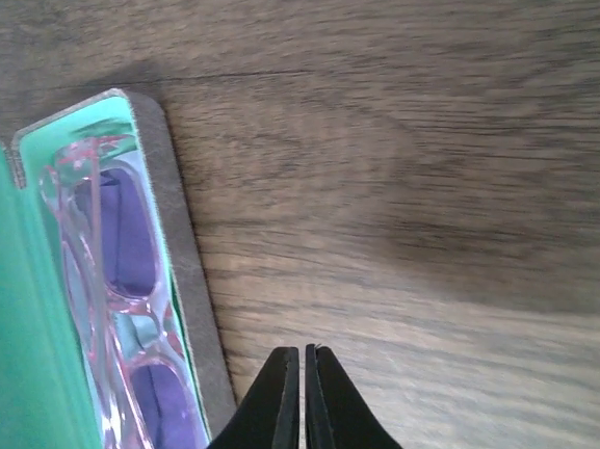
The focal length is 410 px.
Input: Which of the surface at x=458, y=89 and the surface at x=367, y=350 is the camera farther from?
Output: the surface at x=367, y=350
Input: What distance separates the surface at x=306, y=254 from the camera?
Output: approximately 131 millimetres
Input: Find the distance between the surface at x=172, y=96 and the camera.
Output: approximately 142 millimetres
